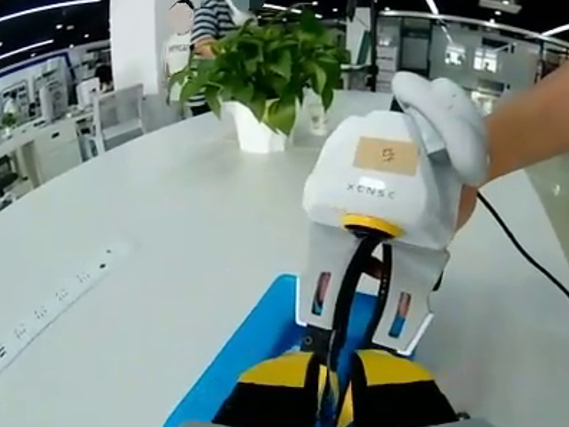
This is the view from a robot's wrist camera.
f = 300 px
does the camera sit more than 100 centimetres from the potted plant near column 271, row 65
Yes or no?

No

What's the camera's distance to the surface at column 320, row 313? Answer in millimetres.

175 millimetres

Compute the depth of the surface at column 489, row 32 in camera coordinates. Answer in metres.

4.031 metres

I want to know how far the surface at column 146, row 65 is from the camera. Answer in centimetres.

266.7 centimetres

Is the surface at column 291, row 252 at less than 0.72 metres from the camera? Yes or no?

Yes

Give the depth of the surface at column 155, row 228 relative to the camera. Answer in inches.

17.2 inches

